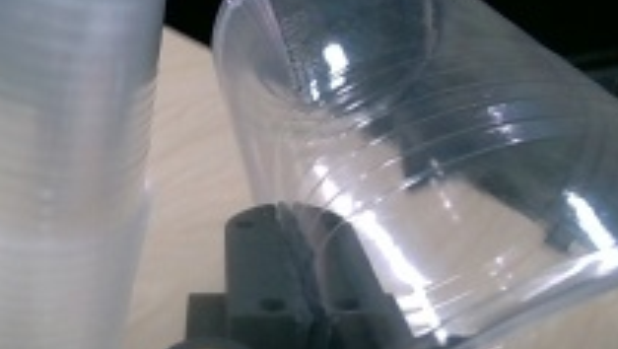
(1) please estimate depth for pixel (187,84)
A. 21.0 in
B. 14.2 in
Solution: A. 21.0 in
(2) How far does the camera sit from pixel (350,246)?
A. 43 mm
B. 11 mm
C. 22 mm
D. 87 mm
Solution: D. 87 mm
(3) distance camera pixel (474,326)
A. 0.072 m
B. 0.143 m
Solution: A. 0.072 m
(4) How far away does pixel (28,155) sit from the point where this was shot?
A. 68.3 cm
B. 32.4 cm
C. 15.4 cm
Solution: C. 15.4 cm
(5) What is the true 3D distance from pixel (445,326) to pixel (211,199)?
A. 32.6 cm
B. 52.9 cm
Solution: A. 32.6 cm
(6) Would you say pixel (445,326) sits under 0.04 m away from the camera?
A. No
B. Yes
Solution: A. No
